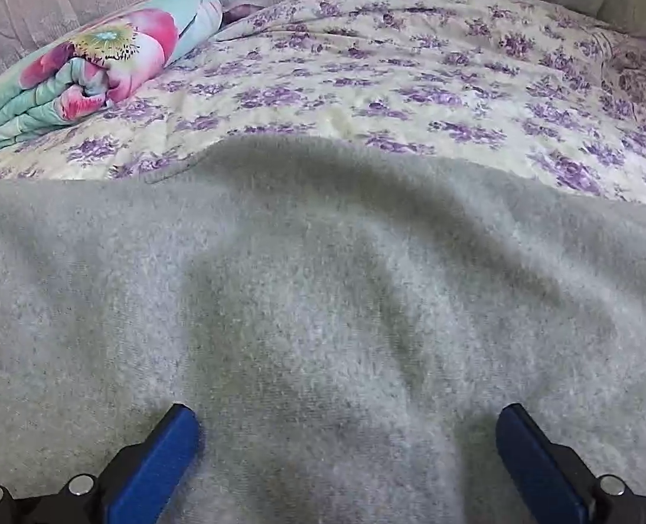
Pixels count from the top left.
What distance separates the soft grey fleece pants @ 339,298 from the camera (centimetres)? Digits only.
11.9
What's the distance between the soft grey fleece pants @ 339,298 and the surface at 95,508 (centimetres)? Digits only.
9.4
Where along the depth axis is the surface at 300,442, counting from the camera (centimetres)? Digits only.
8.9
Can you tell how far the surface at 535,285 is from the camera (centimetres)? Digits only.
11.2
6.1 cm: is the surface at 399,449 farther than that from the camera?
Yep.
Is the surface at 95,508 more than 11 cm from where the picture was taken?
Nope.
